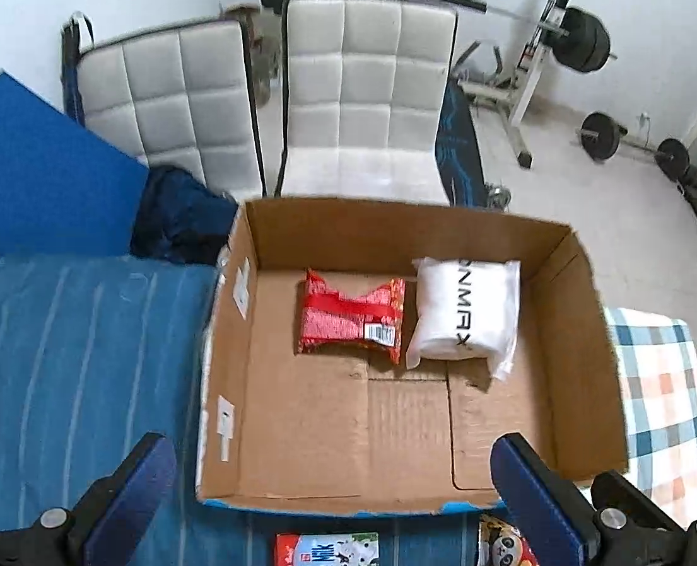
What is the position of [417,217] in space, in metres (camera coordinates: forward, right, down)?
(0.355, 0.065, -0.061)

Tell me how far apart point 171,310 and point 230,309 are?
117mm

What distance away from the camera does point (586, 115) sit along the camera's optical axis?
76.25 inches

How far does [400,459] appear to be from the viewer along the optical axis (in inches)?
13.07

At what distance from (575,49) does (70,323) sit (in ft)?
6.330

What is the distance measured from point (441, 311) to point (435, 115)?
2.463 ft

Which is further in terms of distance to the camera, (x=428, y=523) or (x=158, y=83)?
(x=158, y=83)

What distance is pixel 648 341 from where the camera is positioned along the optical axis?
0.422 meters

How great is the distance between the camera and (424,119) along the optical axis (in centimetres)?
93.8

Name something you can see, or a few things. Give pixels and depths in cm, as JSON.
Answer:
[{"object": "open cardboard box", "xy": [590, 348], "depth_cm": 31.8}, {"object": "blue striped cover", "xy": [31, 385], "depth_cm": 30.7}, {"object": "red snack packet", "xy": [349, 316], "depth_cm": 36.1}, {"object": "blue mat", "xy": [25, 184], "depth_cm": 45.9}, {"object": "milk pack", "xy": [326, 560], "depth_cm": 26.0}, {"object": "panda snack packet", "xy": [504, 557], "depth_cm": 26.4}]

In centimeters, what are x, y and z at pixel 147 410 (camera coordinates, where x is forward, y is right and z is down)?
(32.7, -19.6, 12.2)

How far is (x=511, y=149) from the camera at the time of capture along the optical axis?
5.794 feet

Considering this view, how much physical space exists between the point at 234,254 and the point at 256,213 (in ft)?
0.165

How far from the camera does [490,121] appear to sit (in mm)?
1878

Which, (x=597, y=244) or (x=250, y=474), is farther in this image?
(x=597, y=244)

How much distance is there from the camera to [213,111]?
0.733 meters

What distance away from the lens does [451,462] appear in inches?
13.14

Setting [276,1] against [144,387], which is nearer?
[144,387]
